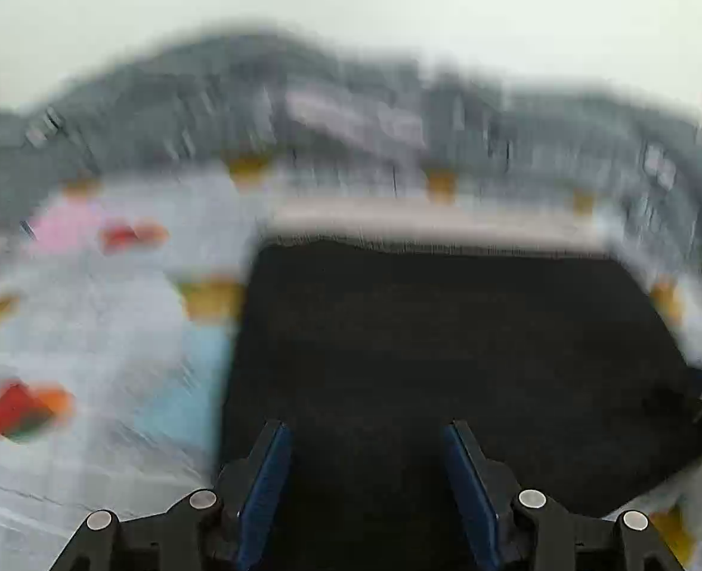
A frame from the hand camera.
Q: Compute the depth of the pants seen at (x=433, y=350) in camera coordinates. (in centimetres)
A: 18.7cm
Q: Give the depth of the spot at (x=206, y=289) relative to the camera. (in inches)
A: 10.6in
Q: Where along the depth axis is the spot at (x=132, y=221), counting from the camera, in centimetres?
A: 37.2cm
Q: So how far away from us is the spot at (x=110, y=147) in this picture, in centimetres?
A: 42.8cm
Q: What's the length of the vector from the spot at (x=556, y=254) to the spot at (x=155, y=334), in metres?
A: 0.306m
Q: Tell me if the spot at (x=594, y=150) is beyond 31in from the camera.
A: nope
